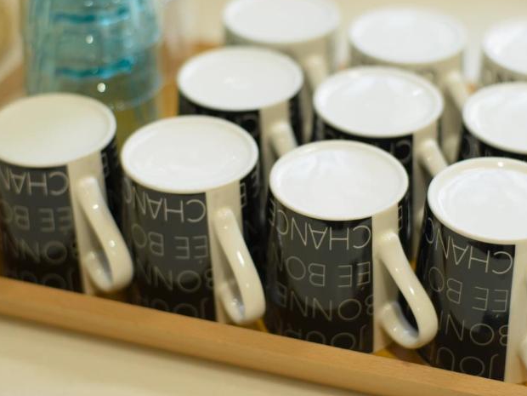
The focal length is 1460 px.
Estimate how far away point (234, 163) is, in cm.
87.3
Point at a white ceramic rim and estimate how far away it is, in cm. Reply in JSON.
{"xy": [501, 163], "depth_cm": 87.3}
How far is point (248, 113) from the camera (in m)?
0.93
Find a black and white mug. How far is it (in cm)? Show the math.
Position in the image: (498, 271)
Endpoints: (485, 157), (510, 381)
Size in the image = √((510 - 485)² + (381 - 157)²) = 225 px
Physical size ≈ 12.7 cm
Depth = focal length · physical size / size in the image = 1460 · 12.7 / 225 = 82.4 cm
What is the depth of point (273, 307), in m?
0.88
